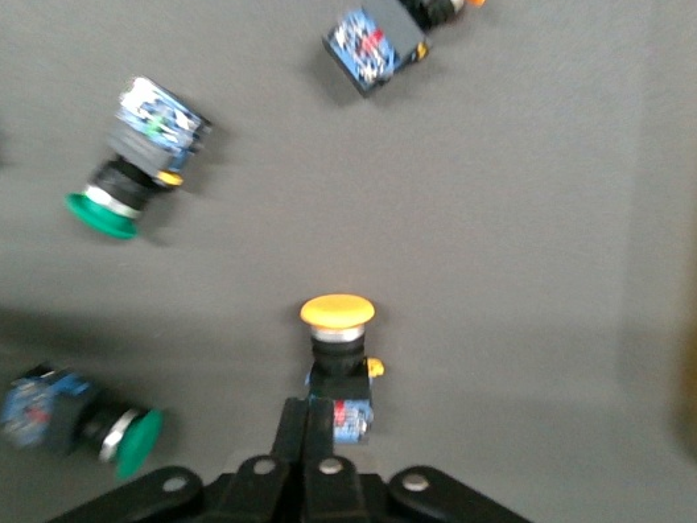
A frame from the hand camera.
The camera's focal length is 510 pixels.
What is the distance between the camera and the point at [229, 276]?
29.0 centimeters

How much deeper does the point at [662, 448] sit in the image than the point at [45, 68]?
4.9 centimeters

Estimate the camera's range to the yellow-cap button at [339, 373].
27.2 centimeters

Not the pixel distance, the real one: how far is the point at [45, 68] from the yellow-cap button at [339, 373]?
22.8 centimeters

